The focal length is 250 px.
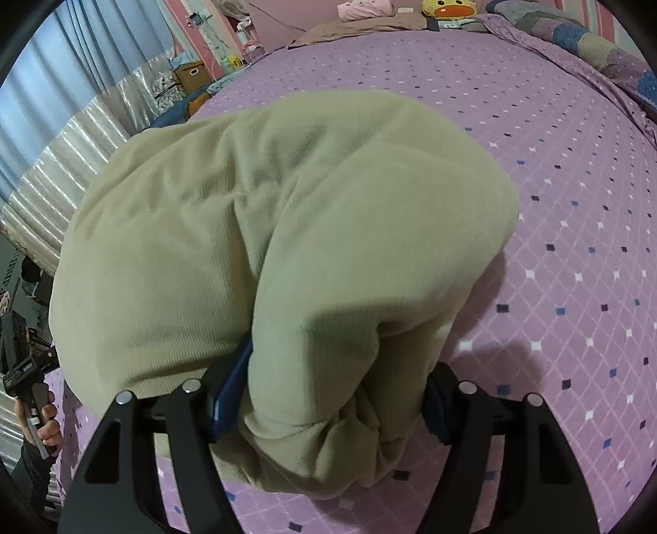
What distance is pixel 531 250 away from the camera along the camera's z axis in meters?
0.14

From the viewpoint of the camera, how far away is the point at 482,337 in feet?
0.42

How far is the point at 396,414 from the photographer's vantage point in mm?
82

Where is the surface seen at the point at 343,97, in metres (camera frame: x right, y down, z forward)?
(0.009, -0.091, 0.110)

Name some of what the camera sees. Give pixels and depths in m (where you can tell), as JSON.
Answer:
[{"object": "patchwork quilt", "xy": [595, 44]}, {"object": "cardboard box", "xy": [190, 74], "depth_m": 1.293}]

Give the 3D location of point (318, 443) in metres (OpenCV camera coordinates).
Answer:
(-0.003, 0.059, 0.072)

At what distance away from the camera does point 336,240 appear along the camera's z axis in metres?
0.08

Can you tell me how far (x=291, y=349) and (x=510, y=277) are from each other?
0.15m

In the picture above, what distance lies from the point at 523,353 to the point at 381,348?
0.334 ft

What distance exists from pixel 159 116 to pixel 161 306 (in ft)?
6.82

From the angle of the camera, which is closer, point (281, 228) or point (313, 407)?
point (313, 407)

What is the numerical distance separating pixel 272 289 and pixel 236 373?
3.4cm

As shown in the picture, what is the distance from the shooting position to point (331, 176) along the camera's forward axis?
0.309 ft

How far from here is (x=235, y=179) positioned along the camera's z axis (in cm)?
11.3

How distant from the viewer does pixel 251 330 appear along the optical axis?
0.330 ft

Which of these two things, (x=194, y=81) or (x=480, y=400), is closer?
(x=480, y=400)

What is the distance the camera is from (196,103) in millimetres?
1311
